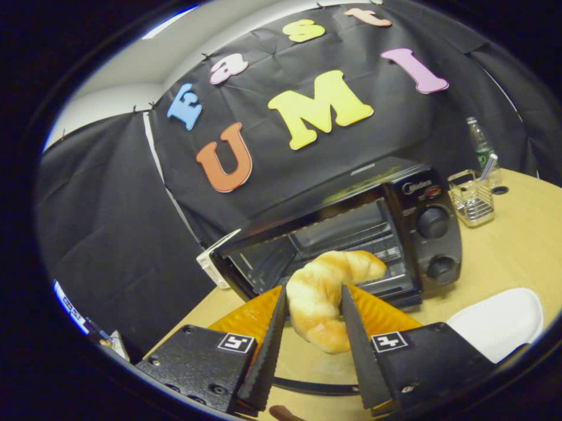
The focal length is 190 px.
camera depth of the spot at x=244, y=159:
80.2 cm
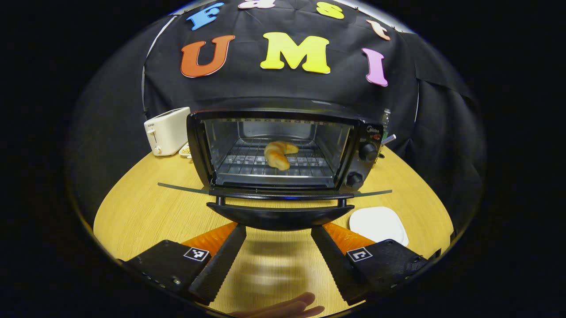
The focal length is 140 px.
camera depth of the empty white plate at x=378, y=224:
19.1 cm
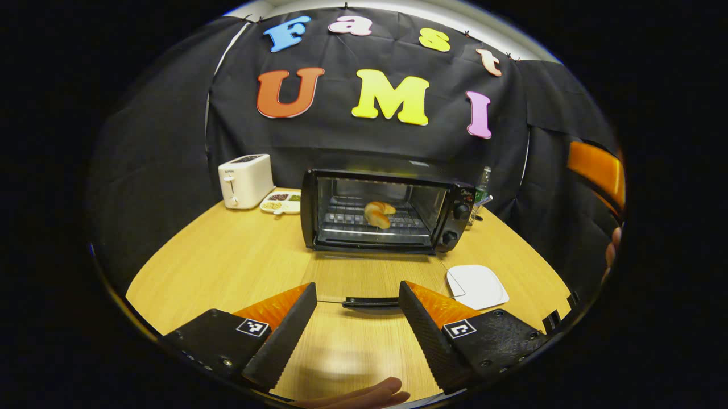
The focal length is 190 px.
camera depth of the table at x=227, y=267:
26.2 cm
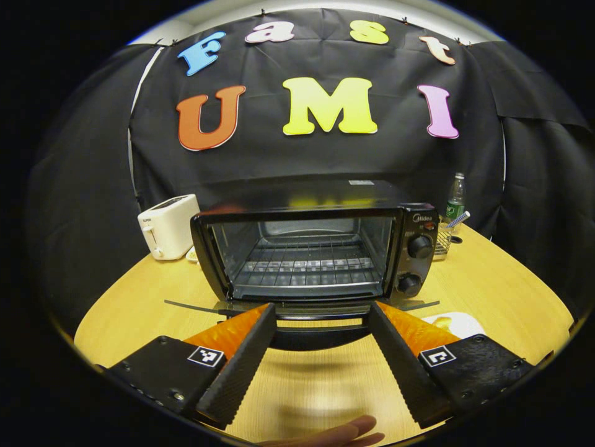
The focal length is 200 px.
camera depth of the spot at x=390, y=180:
61.9 cm
